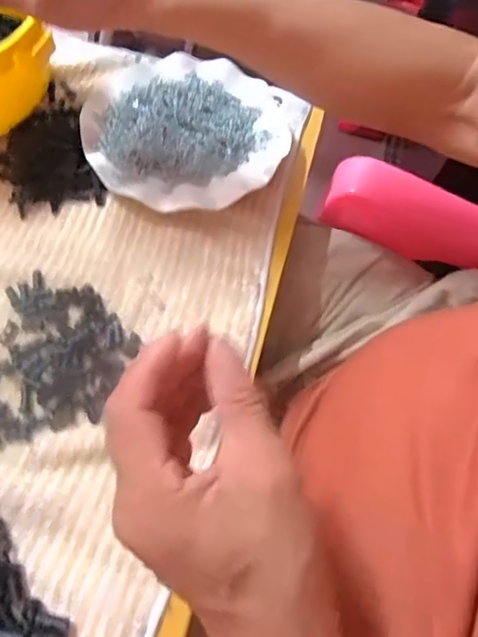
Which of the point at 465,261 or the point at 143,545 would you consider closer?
the point at 143,545

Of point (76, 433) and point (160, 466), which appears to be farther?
point (76, 433)

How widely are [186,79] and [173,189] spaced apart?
13.0 cm

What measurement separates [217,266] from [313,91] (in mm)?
154

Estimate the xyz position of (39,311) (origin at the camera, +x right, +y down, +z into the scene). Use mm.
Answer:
(-151, -8, 381)

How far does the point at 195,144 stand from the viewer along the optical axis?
1.453 ft

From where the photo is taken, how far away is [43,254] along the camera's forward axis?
0.400 m

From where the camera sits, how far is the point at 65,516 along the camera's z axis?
33.5cm

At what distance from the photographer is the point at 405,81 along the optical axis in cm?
34.1

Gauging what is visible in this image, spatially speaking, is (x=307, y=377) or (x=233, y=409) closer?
(x=233, y=409)

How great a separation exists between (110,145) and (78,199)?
0.056m

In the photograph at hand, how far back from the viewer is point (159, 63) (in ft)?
1.542

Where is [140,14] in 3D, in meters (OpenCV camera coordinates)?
(-0.065, -0.202, 0.301)

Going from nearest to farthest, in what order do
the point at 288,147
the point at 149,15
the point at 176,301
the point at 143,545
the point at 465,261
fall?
1. the point at 143,545
2. the point at 149,15
3. the point at 176,301
4. the point at 288,147
5. the point at 465,261

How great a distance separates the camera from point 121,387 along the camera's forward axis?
22.8 cm

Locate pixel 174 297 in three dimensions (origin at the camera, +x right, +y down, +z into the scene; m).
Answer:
(-0.051, -0.020, 0.402)

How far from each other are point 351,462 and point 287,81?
25.1cm

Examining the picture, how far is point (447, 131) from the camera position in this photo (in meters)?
0.355

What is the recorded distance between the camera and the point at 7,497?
0.340 meters

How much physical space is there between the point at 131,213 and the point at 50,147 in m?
0.103

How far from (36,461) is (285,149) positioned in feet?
1.009

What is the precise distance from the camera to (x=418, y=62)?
331 millimetres

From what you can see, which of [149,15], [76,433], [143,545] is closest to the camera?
[143,545]
